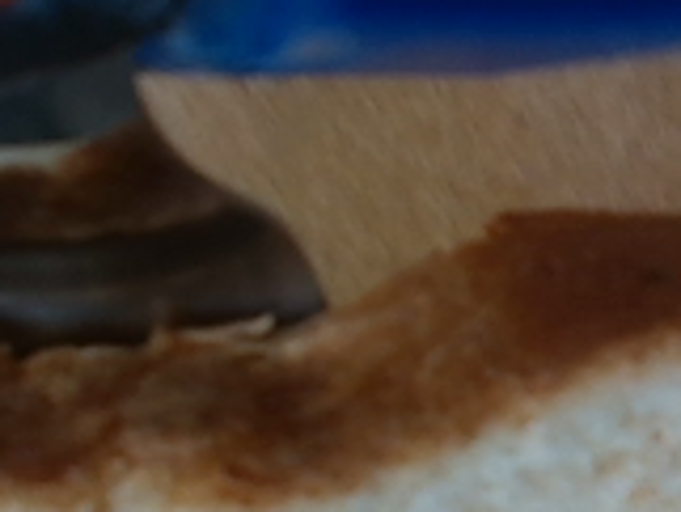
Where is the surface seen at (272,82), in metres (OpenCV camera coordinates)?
(-0.013, -0.033, 0.249)

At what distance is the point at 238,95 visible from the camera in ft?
0.817

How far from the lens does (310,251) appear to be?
0.262 m

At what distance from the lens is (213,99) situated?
24.9 cm

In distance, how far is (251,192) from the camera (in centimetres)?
25.7

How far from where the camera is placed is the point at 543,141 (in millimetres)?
257

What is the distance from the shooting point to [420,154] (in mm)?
256

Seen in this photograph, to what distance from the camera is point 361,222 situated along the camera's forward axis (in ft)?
0.856

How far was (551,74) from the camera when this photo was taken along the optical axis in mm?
252

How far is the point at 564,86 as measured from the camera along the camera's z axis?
9.98 inches
